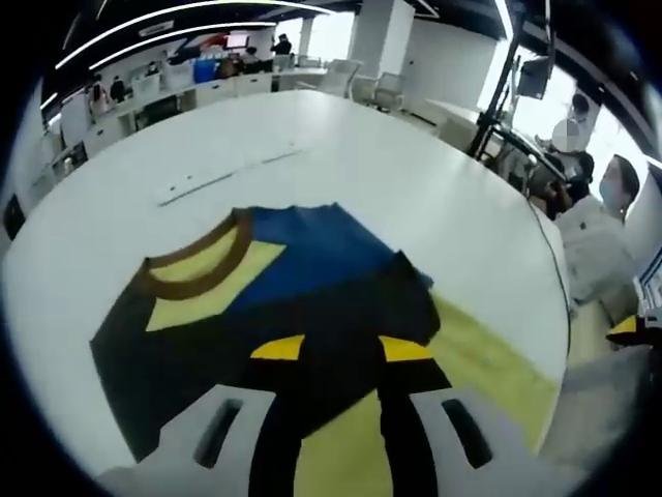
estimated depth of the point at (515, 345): 17.0 cm.
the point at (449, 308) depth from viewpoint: 18.9 cm.
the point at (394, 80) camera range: 267.3 cm.
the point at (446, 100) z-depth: 340.5 cm.
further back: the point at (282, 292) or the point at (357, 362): The point at (282, 292).
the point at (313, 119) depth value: 51.3 cm.
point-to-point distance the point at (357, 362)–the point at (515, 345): 18.7 cm.
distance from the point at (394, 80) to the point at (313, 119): 326.5 cm.
